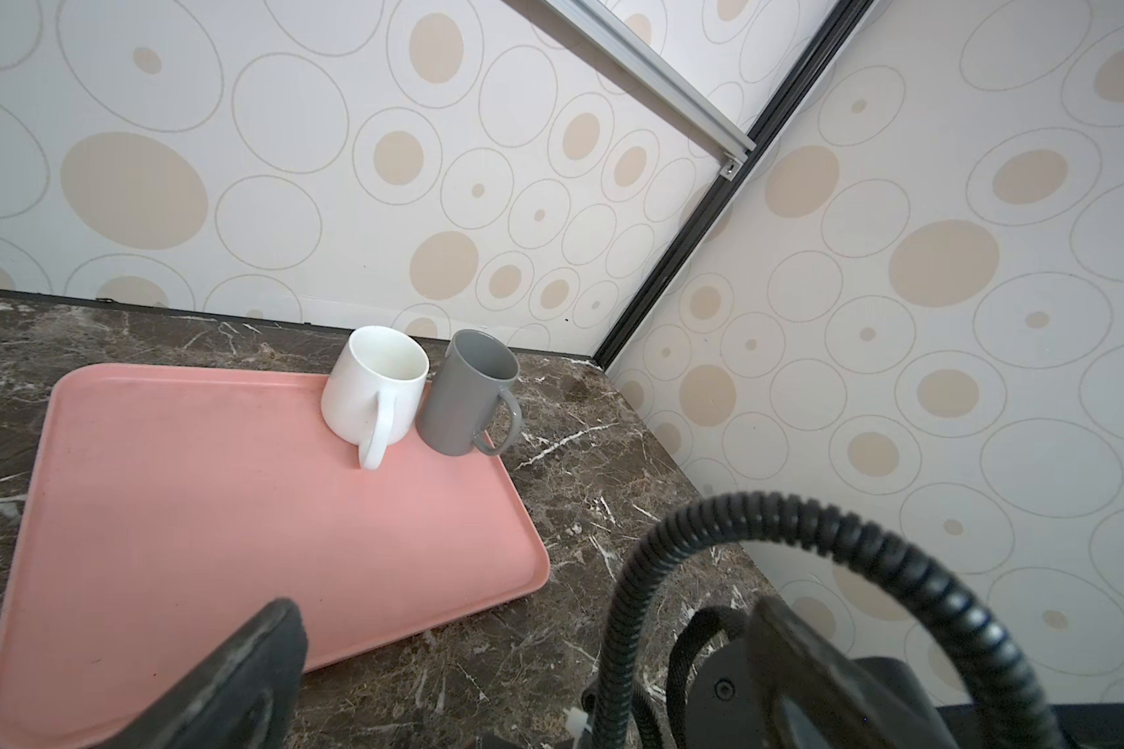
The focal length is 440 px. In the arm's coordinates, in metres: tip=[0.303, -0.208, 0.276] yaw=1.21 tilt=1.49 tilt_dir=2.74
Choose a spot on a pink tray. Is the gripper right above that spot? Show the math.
Pink tray: pixel (202, 526)
Where the gripper would land: below the picture
Offset right in the picture ≈ -0.124 m
Offset up in the picture ≈ 0.170 m
Picture right, in the arm's axes = (cos(yaw), sin(yaw)) = (cos(1.21), sin(1.21)) = (0.353, 0.936)
Picture up, in the arm's axes = (-sin(yaw), cos(yaw)) = (-0.936, 0.353)
Move = offset right * picture right + offset up * picture up = -0.124 * (0.353, 0.936) + 0.170 * (-0.936, 0.353) = (-0.203, -0.056) m
Goal = tip + move = (0.303, -0.208) + (-0.203, -0.056) = (0.100, -0.264) m
Length of the move = sqrt((-0.203)^2 + (-0.056)^2) = 0.211 m
Lined up (within 0.02 m)? 0.211 >= 0.02, so no
